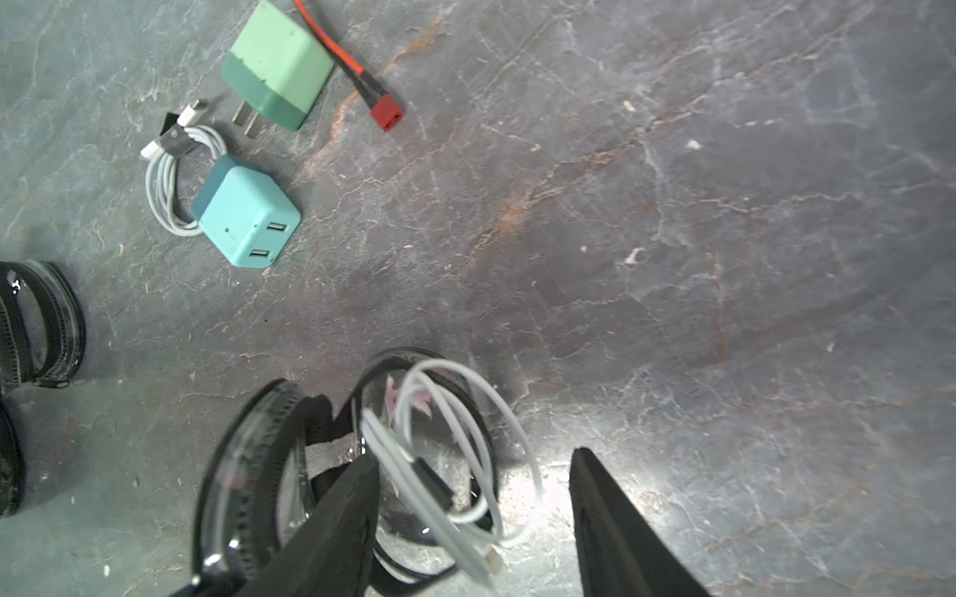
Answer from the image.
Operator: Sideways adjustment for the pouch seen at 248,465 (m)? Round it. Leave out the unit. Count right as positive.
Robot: -0.06
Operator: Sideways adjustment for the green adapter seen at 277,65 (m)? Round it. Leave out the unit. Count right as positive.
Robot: -0.10
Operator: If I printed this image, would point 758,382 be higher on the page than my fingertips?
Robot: yes
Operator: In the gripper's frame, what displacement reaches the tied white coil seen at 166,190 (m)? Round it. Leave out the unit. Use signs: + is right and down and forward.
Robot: [-0.21, -0.04, 0.17]
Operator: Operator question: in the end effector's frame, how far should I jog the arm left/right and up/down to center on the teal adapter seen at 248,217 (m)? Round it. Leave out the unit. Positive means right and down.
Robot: [-0.12, -0.04]
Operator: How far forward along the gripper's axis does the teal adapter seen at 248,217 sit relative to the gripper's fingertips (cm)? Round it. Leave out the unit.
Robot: 11
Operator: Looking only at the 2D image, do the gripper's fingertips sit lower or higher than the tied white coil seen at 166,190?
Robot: lower
